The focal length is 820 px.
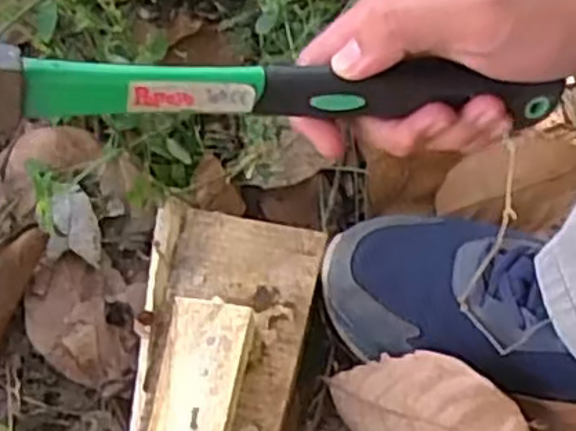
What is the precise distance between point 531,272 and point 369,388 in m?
0.111

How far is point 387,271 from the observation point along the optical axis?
480 mm

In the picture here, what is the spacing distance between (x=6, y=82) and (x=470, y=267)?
29.7 cm

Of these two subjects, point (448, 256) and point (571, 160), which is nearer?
point (448, 256)

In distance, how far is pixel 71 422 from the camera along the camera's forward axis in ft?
1.553

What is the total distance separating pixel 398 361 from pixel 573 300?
99mm

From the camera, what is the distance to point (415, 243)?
49.4 cm

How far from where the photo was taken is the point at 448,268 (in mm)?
484

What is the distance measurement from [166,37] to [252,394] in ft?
0.928

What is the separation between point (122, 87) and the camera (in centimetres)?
29.8

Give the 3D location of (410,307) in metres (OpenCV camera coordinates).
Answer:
(0.069, 0.051, 0.469)

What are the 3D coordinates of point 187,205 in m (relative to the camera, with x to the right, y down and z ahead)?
(-0.064, -0.007, 0.513)

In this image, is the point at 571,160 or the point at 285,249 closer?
the point at 285,249

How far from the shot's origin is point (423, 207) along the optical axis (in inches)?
22.03

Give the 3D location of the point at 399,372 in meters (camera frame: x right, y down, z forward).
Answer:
(0.061, 0.086, 0.462)

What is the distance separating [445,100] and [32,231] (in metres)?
0.270

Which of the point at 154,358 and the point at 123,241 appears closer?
the point at 154,358

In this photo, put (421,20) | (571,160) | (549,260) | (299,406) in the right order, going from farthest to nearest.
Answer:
(571,160), (299,406), (549,260), (421,20)

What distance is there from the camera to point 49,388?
483 mm

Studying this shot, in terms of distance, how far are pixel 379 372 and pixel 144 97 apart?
0.235 meters

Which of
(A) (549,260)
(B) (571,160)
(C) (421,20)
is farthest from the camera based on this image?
(B) (571,160)

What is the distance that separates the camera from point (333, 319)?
49.0 cm

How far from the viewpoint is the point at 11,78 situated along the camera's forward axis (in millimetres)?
278
